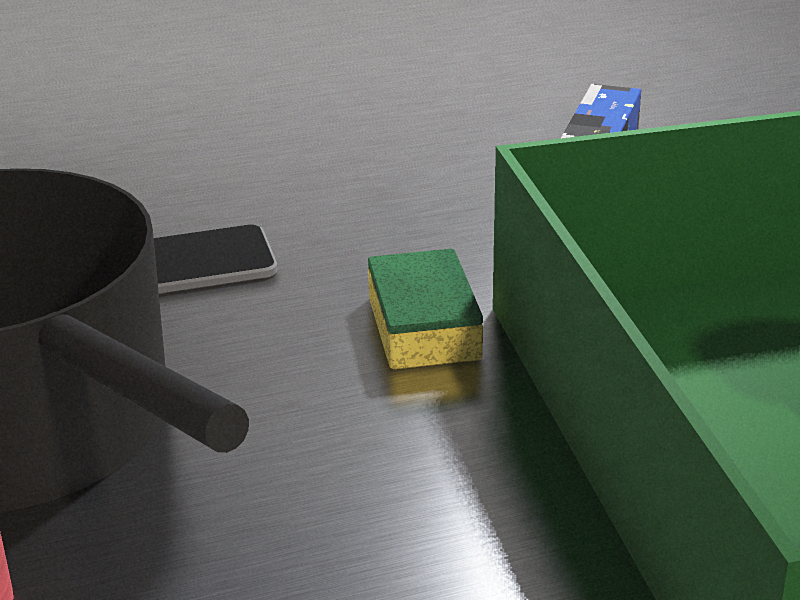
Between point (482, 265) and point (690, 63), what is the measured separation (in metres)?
0.44

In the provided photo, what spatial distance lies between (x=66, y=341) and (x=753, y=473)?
0.38 meters

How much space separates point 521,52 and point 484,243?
15.25 inches

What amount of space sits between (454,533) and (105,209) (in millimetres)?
301

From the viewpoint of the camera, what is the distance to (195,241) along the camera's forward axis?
3.311 ft

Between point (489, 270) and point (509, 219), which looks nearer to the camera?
point (509, 219)

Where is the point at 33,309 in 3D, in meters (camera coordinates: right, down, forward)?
(-0.241, 0.006, 0.917)

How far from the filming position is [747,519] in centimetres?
57.2

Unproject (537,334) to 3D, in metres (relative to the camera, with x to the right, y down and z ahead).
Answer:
(0.083, 0.021, 0.839)

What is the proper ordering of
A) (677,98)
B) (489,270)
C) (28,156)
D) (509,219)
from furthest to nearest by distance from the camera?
(677,98)
(28,156)
(489,270)
(509,219)

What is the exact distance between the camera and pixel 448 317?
2.841ft

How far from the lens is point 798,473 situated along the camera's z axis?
77.4 cm

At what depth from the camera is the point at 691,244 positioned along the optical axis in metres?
0.94

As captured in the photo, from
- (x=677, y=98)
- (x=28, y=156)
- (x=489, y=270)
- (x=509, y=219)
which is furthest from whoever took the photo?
(x=677, y=98)

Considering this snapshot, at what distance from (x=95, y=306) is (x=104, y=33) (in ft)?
2.43

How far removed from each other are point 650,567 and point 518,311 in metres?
0.22

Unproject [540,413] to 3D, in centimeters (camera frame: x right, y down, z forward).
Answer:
(8.4, 6.8, 83.3)

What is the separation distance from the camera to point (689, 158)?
90.5cm

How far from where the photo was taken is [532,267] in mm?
831

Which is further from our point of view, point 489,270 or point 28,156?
point 28,156

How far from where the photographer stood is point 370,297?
940 millimetres

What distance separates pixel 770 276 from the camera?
3.155 feet
